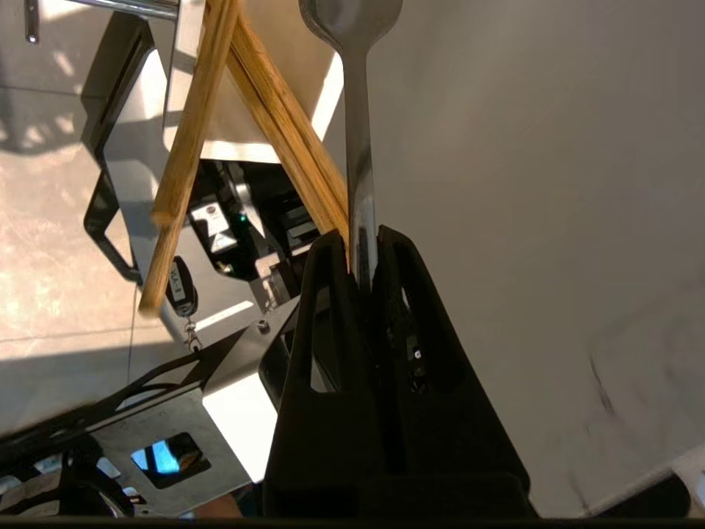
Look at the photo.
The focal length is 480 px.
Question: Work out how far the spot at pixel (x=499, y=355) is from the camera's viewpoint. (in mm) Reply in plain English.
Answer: About 187 mm.

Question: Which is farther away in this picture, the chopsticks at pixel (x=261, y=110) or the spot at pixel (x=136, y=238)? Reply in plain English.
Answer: The spot at pixel (x=136, y=238) sits farther back.

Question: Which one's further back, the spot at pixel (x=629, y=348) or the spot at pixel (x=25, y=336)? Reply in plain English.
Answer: The spot at pixel (x=25, y=336) sits farther back.

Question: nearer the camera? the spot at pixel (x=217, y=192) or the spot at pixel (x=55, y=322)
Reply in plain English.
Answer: The nearer one is the spot at pixel (x=217, y=192).

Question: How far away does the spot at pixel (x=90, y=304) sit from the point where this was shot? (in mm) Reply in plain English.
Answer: It's roughly 1030 mm from the lens.

